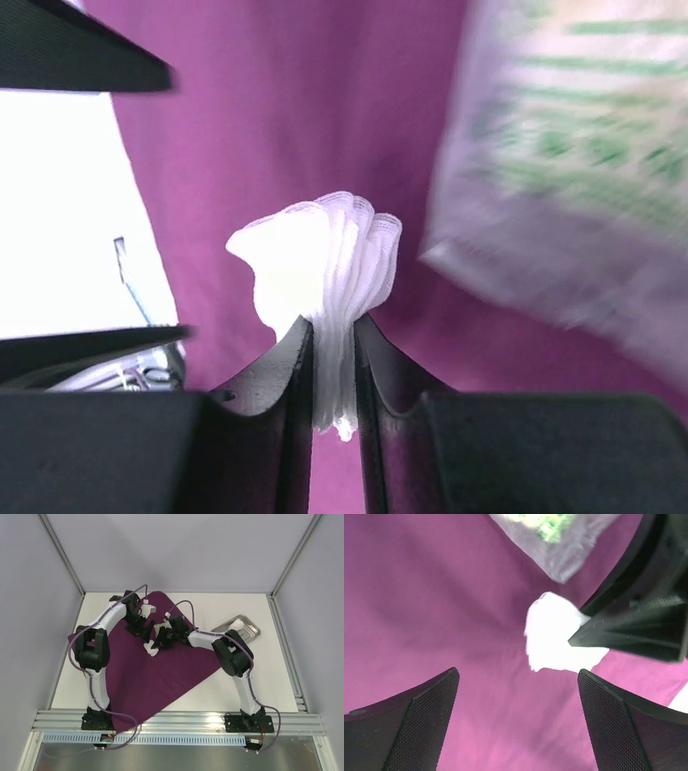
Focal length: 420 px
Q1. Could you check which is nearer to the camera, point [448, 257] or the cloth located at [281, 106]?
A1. point [448, 257]

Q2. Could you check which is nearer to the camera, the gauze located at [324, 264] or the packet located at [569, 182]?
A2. packet

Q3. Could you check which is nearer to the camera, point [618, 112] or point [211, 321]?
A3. point [618, 112]

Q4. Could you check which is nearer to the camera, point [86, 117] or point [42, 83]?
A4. point [42, 83]

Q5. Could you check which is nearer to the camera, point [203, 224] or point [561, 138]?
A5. point [561, 138]

